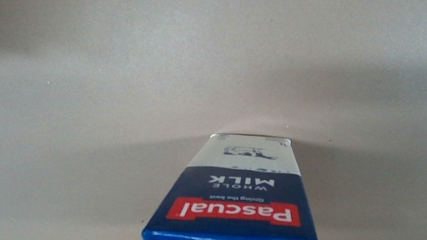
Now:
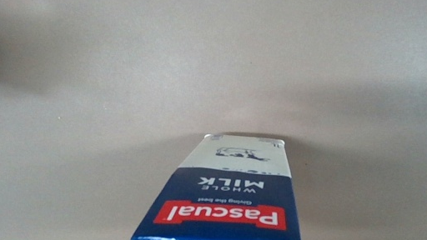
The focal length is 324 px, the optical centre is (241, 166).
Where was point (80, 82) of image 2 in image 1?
[72, 40]
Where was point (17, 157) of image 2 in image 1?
[4, 127]
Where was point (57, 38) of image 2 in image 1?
out of view
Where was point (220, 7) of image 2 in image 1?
out of view
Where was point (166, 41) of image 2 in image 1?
out of view
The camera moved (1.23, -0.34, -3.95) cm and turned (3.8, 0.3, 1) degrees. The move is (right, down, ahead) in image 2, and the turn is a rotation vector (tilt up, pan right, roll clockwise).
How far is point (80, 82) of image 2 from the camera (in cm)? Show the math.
Same point in image 1: (72, 40)
Lens distortion: small
With the camera's turn undone = (72, 40) rotated by (-3.8, -0.3, -1) degrees = (72, 67)
Shift in y = 67 - 82 = -15 px
Pixels from centre = 67 - 166 = -99 px
Depth = (focal length × move down - pixels from centre × move ahead) / shift = (324 × (-0.34) - (-99) × (-3.95)) / (-15) = (-110.16 - 391.05) / (-15) = -501.21 / (-15) = 33.4 cm
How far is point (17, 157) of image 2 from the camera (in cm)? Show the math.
Same point in image 1: (4, 127)
Lens distortion: small
With the camera's turn undone = (4, 127) rotated by (-3.8, -0.3, -1) degrees = (2, 153)
Shift in x = 2 - 17 = -15 px
Pixels from centre = 2 - 241 = -239 px
Depth = (focal length × move right - pixels from centre × move ahead) / shift = (324 × 1.23 - (-239) × (-3.95)) / (-15) = (398.52 - 944.05) / (-15) = -545.53 / (-15) = 36.4 cm
